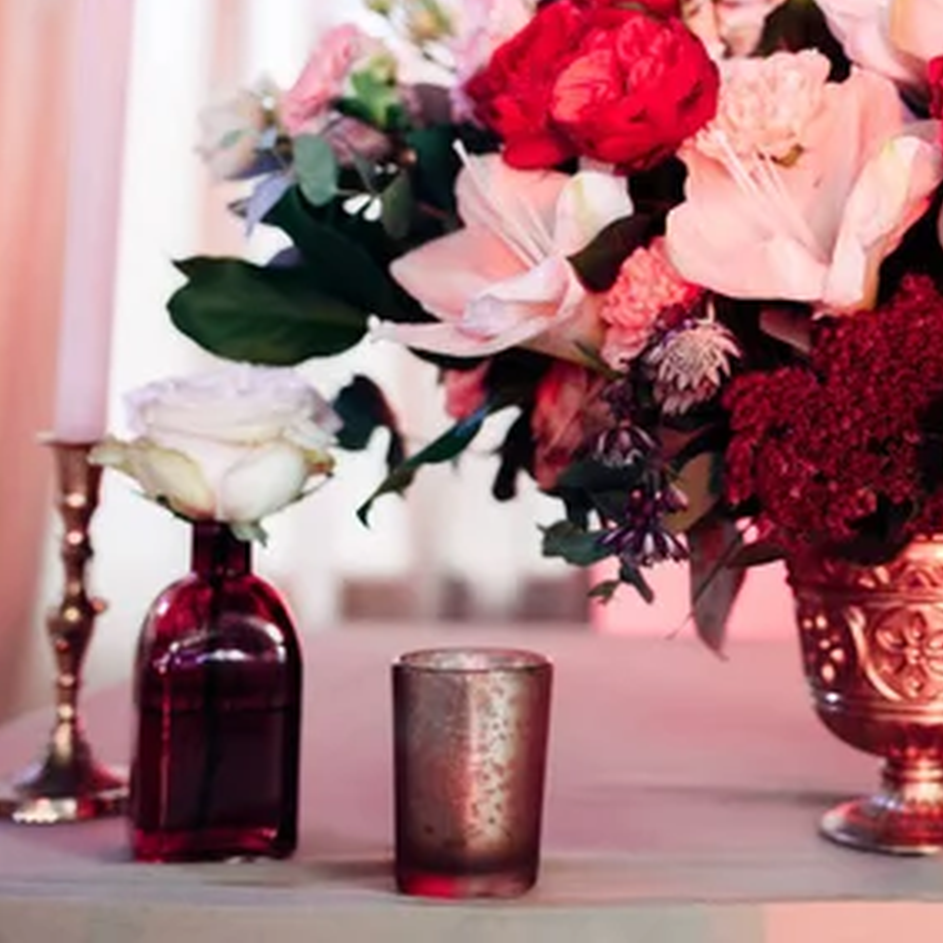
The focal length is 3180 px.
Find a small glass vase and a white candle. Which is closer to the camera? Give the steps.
Small glass vase: pixel (218, 714), depth ≈ 127.6 cm
White candle: pixel (91, 178), depth ≈ 142.1 cm
Depths: 127.6 < 142.1
Closer to the camera: small glass vase
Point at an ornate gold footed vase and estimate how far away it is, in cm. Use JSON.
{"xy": [921, 678], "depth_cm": 132.6}
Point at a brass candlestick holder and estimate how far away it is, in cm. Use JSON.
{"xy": [68, 638], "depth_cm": 144.4}
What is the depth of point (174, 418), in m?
1.303
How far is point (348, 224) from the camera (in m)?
1.403
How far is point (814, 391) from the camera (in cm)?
123.1
